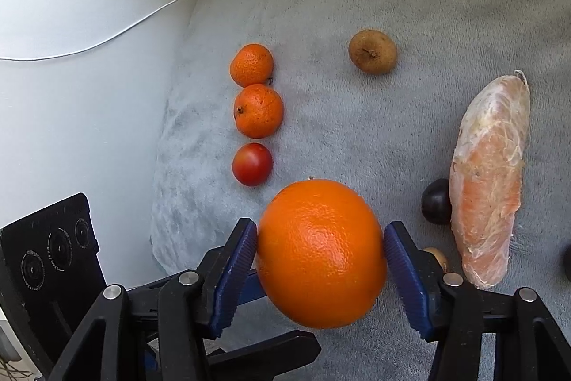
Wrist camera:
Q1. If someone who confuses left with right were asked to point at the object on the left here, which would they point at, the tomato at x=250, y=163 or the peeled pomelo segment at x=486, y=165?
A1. the peeled pomelo segment

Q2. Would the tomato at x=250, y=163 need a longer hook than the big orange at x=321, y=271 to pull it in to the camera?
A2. yes

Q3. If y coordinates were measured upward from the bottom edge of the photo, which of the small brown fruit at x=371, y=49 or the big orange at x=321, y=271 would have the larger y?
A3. the small brown fruit

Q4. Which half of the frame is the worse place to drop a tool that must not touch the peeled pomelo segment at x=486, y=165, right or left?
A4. right

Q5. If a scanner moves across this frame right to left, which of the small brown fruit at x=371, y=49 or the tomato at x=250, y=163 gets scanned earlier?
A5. the small brown fruit

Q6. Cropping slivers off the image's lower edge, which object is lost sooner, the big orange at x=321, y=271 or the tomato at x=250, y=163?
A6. the big orange

